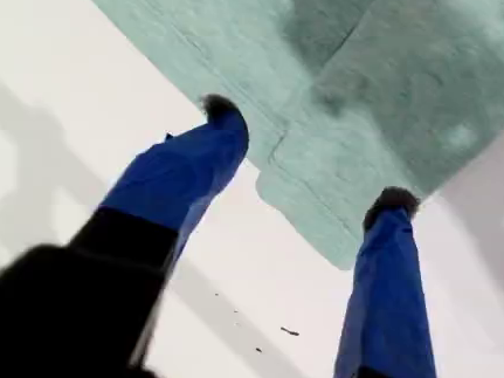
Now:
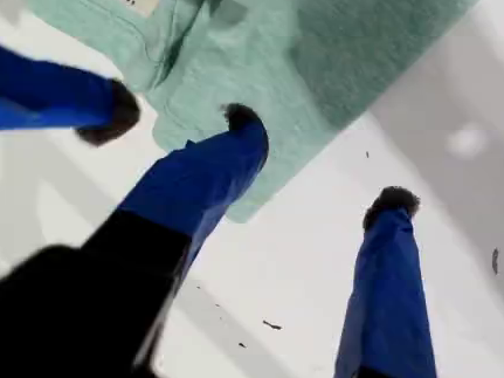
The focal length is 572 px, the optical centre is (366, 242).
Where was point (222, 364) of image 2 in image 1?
[238, 368]
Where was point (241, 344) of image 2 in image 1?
[258, 349]
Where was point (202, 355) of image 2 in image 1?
[218, 359]
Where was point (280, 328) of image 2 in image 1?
[297, 334]
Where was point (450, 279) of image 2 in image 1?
[471, 291]
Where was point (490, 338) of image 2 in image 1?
out of view
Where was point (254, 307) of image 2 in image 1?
[272, 314]
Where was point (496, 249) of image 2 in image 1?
out of view
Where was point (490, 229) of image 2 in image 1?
out of view
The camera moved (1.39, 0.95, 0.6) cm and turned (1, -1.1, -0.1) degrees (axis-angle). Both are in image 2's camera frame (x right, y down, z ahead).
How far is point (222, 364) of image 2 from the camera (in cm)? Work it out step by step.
In image 1: (238, 368)
Lens distortion: small
Without the rotation = (238, 368) rotated by (-1, 1.1, 0.1) degrees = (249, 378)
Shift in x = 249 - 222 = 27 px
Pixels from centre = 249 - 366 = -117 px
Depth = (focal length * move right - pixels from centre * move ahead) / shift = (572 * 1.39 - (-117) * 0.6) / 27 = (795.08 - (-70.2)) / 27 = 865.28 / 27 = 32.0 cm
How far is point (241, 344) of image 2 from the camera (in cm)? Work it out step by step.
In image 1: (258, 349)
Lens distortion: small
Without the rotation = (258, 349) rotated by (-1, 1.1, 0.1) degrees = (269, 359)
Shift in x = 269 - 241 = 28 px
Pixels from centre = 269 - 366 = -97 px
Depth = (focal length * move right - pixels from centre * move ahead) / shift = (572 * 1.39 - (-97) * 0.6) / 28 = (795.08 - (-58.2)) / 28 = 853.28 / 28 = 30.5 cm
